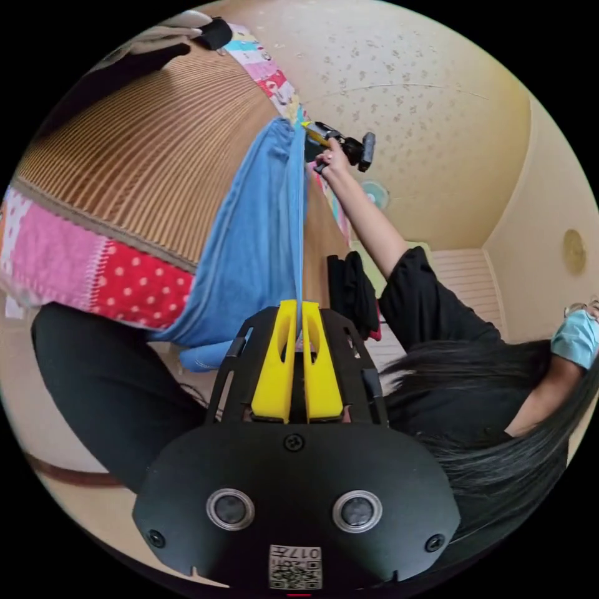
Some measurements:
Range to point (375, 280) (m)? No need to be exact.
2.36 metres
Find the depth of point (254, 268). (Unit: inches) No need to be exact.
12 inches
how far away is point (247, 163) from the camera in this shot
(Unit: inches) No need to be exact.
12 inches
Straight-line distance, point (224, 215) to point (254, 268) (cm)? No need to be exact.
11 centimetres
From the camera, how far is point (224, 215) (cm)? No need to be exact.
25 centimetres
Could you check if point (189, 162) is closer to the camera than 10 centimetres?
no
